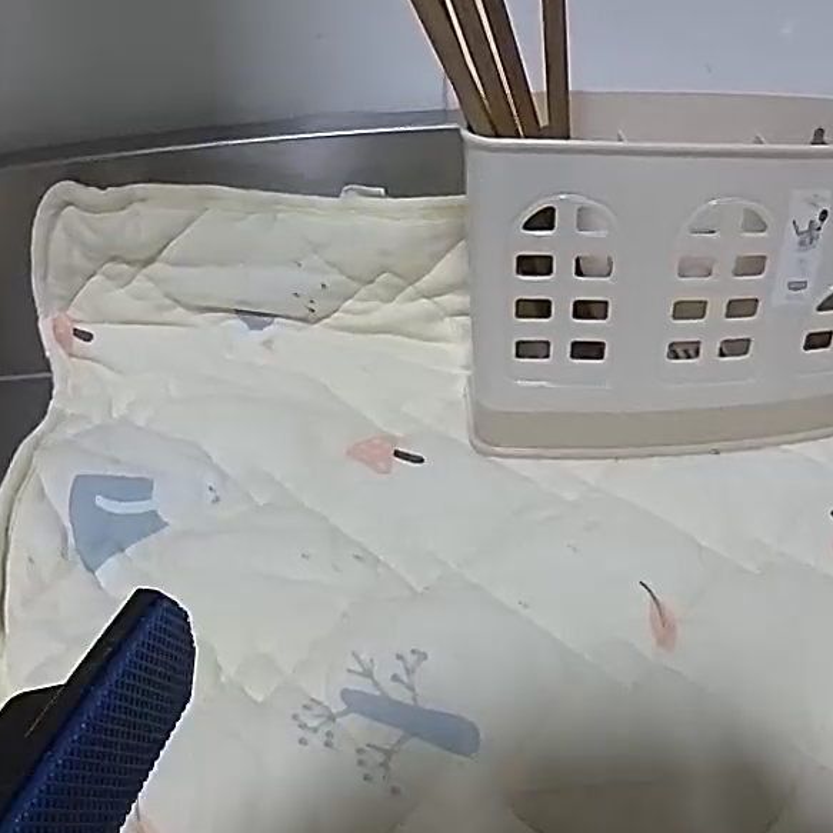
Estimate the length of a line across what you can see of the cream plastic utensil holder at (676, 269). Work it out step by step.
True span ≈ 15.4 cm
Opposite edges: (691, 95), (699, 451)
Span in pixels = √((699 - 691)² + (451 - 95)²) = 356 px
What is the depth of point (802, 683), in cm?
27.5
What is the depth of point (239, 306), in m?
0.407
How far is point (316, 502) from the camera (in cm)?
34.5
